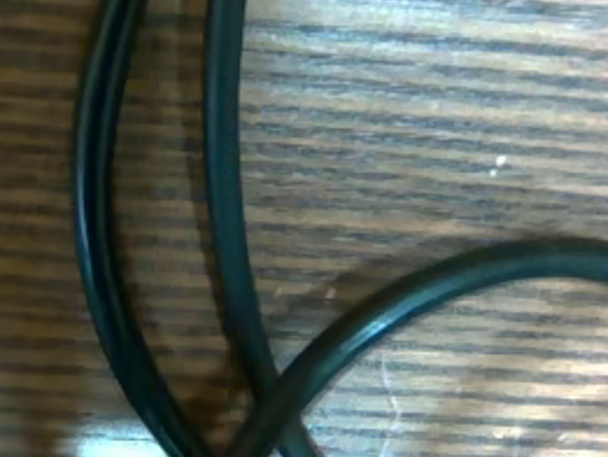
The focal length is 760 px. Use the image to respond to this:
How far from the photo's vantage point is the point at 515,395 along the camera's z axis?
0.337ft

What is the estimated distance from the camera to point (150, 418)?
0.303 feet

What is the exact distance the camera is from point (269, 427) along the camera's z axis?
9.4cm

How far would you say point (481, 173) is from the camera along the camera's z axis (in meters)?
0.09

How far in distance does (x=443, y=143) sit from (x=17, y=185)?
49 millimetres

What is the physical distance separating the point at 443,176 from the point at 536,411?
3.5 cm

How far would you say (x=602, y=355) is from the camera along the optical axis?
10.3cm

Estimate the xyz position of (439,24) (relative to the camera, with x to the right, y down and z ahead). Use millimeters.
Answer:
(14, -22, 87)

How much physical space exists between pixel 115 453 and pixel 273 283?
0.101ft

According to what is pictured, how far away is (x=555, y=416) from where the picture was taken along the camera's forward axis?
4.13 inches

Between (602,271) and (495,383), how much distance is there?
0.061ft

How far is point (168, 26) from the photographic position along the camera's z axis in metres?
0.08

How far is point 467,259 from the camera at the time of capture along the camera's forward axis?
9.5cm

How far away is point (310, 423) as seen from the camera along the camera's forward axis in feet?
0.32

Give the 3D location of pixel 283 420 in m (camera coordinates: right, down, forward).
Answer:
(-0.003, 0.024, 0.094)

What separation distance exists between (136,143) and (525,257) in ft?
0.15

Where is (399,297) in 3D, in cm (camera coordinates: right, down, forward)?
(1.1, 0.8, 9.4)
